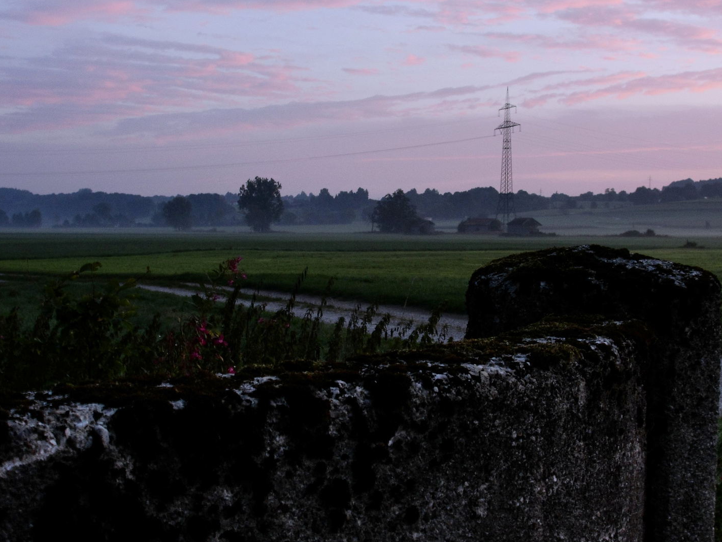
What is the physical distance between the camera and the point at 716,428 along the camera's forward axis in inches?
120

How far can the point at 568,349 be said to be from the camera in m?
2.29

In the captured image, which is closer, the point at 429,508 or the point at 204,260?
the point at 429,508

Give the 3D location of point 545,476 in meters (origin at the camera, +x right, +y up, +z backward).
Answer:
(0.58, -0.65, -2.13)

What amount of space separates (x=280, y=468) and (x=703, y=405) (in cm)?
217

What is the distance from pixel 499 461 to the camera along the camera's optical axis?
1.98 meters

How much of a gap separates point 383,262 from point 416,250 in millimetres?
24249

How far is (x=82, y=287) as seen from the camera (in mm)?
23506

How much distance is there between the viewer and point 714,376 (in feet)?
9.77

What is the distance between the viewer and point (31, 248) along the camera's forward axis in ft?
242

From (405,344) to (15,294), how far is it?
17.7 meters

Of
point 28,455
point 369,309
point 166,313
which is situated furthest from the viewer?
point 166,313

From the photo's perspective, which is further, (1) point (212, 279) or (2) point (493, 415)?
(1) point (212, 279)

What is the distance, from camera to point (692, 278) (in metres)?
2.93

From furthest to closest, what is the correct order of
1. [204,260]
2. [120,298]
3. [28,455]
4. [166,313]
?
1. [204,260]
2. [166,313]
3. [120,298]
4. [28,455]

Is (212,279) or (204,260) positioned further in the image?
(204,260)

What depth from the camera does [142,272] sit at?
3524 cm

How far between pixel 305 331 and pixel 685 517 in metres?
4.41

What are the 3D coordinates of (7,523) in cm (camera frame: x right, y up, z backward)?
(-68, -49, -130)

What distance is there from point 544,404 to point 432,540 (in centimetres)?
57

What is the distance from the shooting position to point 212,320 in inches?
224

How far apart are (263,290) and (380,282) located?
16.5 feet

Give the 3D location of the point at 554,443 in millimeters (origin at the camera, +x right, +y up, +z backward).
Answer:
(615, -550, -2151)
